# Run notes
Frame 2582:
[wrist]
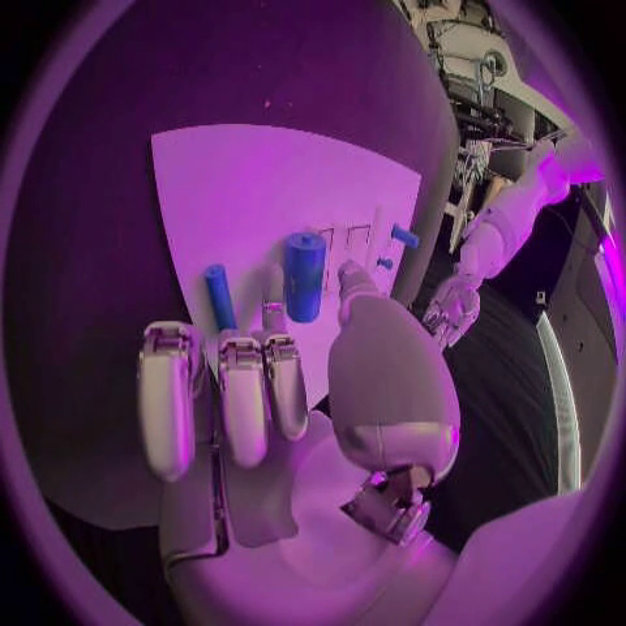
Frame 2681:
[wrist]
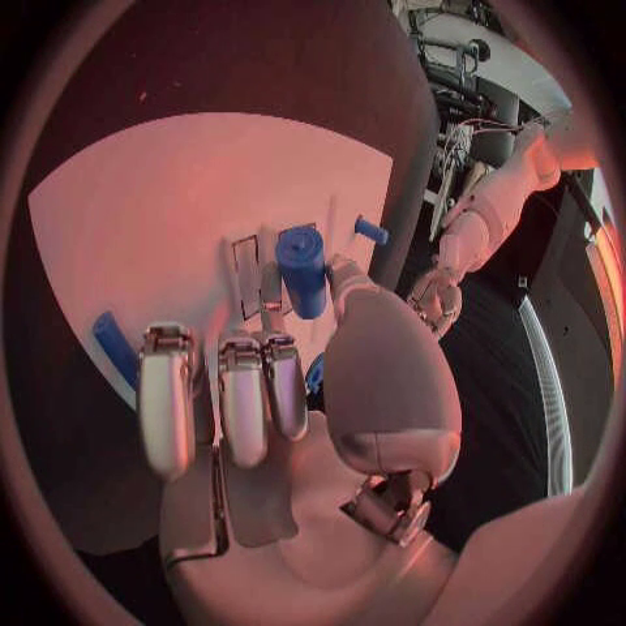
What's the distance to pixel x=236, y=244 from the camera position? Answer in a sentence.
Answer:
Pixel x=236, y=244 sits about 4.6 inches away.
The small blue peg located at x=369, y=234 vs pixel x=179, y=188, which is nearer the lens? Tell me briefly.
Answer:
Going with pixel x=179, y=188.
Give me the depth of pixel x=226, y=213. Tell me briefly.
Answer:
Roughly 4.0 inches from the viewpoint.
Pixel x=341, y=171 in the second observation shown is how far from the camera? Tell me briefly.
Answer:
About 6.5 inches.
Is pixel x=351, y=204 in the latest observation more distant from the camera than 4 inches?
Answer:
yep
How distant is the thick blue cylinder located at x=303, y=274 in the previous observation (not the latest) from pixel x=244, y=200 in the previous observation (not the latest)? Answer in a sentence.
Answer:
I get 2.4 inches.
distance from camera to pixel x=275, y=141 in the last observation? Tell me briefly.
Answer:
Around 4.1 inches.
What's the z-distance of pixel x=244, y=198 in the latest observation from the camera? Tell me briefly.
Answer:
About 4.3 inches.
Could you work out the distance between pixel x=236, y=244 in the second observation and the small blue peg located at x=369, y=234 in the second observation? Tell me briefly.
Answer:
Best guess: 6.3 inches.
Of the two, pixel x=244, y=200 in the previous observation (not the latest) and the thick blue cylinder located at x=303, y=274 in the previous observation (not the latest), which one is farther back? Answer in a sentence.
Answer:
The thick blue cylinder located at x=303, y=274 in the previous observation (not the latest), it's more distant.
